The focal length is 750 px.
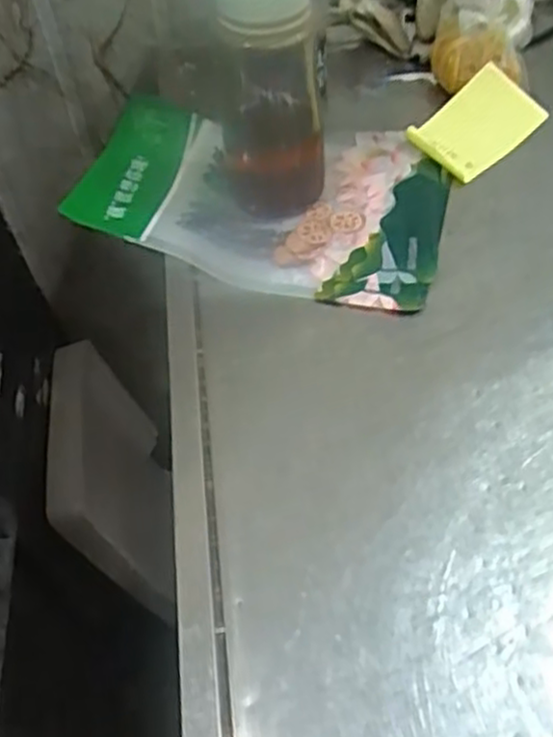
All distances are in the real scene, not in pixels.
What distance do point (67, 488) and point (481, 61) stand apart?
0.677 m

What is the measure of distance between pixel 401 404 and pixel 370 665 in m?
0.180

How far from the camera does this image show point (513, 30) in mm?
717

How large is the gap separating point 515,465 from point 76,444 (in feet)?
2.245

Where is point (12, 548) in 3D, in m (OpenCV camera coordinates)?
(-0.257, 0.176, 0.724)

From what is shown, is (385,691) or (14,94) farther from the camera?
(14,94)

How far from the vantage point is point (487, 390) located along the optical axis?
20.37 inches

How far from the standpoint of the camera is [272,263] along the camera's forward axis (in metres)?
0.610

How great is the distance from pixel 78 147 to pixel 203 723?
742 mm

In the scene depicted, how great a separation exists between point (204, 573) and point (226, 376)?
168 mm

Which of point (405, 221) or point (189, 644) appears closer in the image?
point (189, 644)

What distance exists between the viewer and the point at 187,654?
0.392 metres

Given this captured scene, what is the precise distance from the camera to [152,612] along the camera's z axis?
1036 millimetres

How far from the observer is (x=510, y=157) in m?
0.677

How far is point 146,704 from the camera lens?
3.244 ft

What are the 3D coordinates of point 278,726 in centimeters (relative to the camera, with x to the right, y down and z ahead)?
(0.1, 19.1, 39.1)

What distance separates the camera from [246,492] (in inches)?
18.66

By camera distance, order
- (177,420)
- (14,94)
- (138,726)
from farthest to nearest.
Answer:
(138,726) > (14,94) > (177,420)

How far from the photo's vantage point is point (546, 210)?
0.640 meters

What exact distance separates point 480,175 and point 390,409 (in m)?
0.268

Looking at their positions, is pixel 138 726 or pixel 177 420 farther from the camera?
pixel 138 726

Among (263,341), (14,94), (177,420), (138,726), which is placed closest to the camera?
(177,420)

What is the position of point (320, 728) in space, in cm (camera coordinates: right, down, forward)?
(2.3, 19.1, 38.9)
